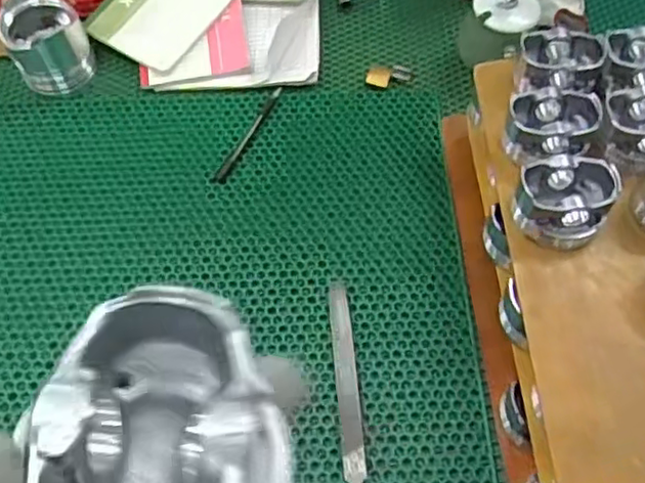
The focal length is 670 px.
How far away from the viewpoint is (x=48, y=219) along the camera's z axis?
2.460ft

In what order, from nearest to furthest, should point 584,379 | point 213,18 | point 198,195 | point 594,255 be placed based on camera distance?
point 584,379 < point 594,255 < point 198,195 < point 213,18

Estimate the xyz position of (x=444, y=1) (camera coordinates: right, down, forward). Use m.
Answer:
(0.163, -0.319, 0.888)

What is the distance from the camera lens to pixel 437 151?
0.769m

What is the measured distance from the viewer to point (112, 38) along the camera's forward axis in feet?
2.764

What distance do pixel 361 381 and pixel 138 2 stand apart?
0.566 meters

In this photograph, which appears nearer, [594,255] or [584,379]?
[584,379]

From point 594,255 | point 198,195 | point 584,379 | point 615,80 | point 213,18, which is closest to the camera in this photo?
point 584,379

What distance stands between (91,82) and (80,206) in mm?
181

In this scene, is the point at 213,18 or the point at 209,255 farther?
the point at 213,18

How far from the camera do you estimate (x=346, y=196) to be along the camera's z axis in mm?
747

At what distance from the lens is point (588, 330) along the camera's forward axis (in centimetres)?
54.1

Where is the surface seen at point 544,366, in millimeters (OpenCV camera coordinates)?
(175, 99, 527)

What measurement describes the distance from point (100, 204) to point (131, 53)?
0.207 meters

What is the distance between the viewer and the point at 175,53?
83.4cm

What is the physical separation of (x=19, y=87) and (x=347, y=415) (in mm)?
573

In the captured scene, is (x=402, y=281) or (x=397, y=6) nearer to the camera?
(x=402, y=281)

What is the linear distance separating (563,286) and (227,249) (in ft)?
1.120

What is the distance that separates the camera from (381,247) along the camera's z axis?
713 mm

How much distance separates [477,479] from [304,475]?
15.4cm

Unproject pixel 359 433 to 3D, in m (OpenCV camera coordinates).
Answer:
(0.034, 0.175, 0.609)

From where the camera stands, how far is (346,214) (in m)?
0.735

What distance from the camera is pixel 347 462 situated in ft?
1.953
